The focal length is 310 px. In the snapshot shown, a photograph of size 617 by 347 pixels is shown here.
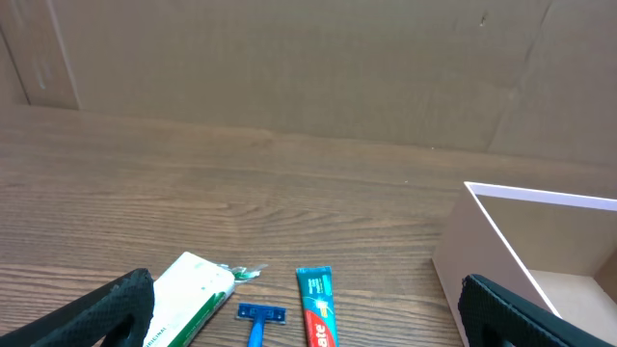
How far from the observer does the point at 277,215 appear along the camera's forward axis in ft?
1.281

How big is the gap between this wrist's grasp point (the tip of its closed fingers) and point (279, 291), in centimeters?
21.4

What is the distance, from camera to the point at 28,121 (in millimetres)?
535

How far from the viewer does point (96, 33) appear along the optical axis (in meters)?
0.521

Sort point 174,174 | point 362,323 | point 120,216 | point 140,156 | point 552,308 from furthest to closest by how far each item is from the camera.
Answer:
point 140,156 > point 174,174 > point 120,216 > point 362,323 > point 552,308

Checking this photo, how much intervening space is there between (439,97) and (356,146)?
176 millimetres

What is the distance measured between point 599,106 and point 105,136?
89.2 cm

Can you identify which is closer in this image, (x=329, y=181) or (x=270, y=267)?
(x=270, y=267)

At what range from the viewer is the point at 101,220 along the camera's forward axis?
13.71 inches

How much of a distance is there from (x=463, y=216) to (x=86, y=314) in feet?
0.990

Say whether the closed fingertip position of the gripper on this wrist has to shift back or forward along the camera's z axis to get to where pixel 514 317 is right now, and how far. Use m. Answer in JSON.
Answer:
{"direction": "back", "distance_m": 0.024}

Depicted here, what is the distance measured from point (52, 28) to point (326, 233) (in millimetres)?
568

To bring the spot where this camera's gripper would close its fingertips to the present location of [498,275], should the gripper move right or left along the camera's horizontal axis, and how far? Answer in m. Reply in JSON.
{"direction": "right", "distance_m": 0.143}

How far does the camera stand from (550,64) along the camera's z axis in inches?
21.42

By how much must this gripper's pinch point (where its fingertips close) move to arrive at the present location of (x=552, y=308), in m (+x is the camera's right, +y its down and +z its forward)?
(0.146, 0.046, 0.090)

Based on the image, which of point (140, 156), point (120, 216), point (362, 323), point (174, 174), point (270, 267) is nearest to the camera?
point (362, 323)

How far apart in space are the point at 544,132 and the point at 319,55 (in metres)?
0.468

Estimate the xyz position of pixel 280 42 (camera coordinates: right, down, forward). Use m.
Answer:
(-0.050, -0.223, 0.529)

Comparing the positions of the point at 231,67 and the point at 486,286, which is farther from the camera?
the point at 231,67

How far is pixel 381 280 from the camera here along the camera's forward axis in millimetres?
318

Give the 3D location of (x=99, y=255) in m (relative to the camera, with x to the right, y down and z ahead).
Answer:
(-0.207, 0.080, 0.305)

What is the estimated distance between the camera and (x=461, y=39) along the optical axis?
0.524 metres

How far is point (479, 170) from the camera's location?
0.563 metres

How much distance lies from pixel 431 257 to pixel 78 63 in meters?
0.651

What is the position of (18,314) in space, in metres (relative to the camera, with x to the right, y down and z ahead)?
(-0.231, 0.111, 0.247)

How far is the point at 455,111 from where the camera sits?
1.940ft

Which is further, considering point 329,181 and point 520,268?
point 329,181
